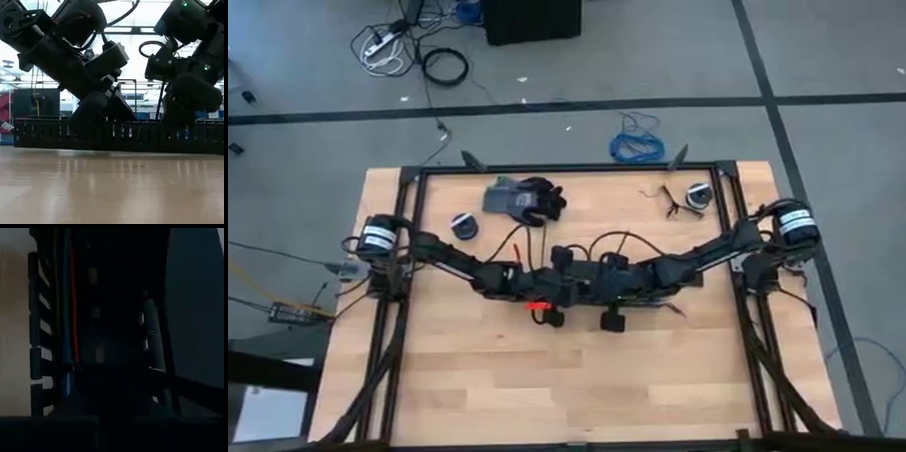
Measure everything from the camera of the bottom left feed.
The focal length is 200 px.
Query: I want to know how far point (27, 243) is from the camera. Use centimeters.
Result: 15.0
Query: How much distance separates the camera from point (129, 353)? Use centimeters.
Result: 12.0
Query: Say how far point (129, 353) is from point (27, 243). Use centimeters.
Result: 11.6
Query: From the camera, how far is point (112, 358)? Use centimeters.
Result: 11.8
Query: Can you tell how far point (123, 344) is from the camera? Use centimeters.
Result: 12.1
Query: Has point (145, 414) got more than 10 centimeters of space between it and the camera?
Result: No.
